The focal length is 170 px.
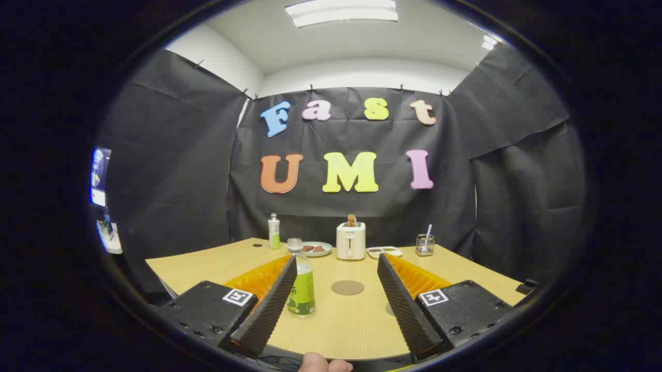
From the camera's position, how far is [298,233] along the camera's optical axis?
98.2cm

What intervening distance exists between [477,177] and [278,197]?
138.8 cm

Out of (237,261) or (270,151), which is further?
(270,151)

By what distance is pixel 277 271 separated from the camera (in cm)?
10.9

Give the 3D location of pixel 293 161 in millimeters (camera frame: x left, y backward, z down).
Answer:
(289, -1100, -218)

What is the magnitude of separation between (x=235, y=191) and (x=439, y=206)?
1402 millimetres

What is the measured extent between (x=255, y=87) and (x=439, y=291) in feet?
7.593

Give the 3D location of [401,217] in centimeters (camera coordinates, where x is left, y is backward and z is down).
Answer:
(-39.4, -93.4, 19.3)

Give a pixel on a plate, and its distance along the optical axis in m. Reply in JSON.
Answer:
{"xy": [316, 248], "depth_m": 0.775}

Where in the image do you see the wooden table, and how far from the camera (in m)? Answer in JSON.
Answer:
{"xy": [207, 265], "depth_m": 0.393}

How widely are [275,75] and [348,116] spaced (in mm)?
1485

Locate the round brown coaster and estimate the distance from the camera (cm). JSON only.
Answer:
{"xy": [347, 288], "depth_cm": 39.8}

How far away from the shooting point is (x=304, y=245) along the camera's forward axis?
0.821m

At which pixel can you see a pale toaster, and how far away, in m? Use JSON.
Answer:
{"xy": [350, 241], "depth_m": 0.659}

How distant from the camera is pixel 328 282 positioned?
0.431 metres

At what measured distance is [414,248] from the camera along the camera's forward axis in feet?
2.496

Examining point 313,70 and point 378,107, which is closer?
point 378,107

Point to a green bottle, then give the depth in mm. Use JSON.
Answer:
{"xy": [294, 244], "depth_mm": 275}

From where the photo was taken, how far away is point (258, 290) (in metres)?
0.078

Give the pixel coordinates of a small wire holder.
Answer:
[425,244]

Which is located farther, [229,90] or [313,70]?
[313,70]

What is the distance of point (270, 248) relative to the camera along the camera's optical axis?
76.4cm

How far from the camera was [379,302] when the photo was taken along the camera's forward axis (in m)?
0.305
